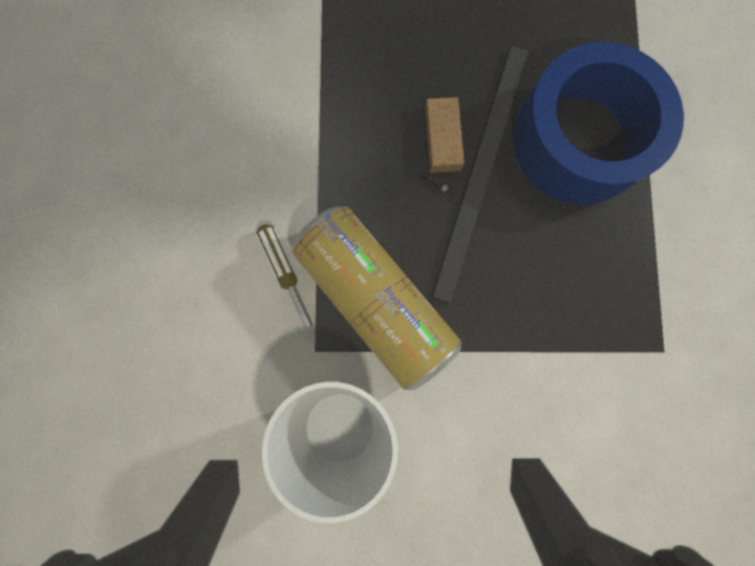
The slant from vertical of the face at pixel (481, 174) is 90 deg.
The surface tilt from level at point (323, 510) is 81 deg.
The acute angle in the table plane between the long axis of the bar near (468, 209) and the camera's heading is 14 deg.
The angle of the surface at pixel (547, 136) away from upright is 89 deg.
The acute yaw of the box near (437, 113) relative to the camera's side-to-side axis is 86 deg.
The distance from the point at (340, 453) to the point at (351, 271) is 5.4 inches.
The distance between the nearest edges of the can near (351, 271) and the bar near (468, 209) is 0.6 inches.
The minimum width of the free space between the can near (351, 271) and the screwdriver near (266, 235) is 0.4 inches.
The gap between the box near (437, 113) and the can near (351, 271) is 2.9 inches.
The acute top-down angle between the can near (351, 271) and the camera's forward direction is 44 deg.
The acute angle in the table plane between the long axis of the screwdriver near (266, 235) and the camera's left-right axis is 64 deg.
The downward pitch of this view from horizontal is 82 deg.
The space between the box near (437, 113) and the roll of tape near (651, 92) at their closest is 1.8 inches.
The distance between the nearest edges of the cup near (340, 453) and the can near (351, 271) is 0.9 inches.
